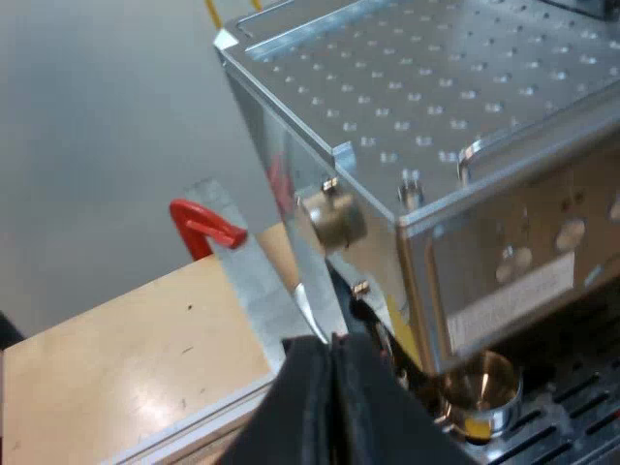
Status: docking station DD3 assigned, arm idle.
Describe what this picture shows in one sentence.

A shiny metal appliance with a perforated top stands beside a light wooden surface, with a small round metal cup below it and dark gripper fingers in the foreground.

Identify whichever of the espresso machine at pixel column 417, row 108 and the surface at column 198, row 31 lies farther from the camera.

The surface at column 198, row 31.

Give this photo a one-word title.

Countertop

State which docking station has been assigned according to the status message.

The assigned docking station is DD3.

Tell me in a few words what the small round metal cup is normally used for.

Holding liquid

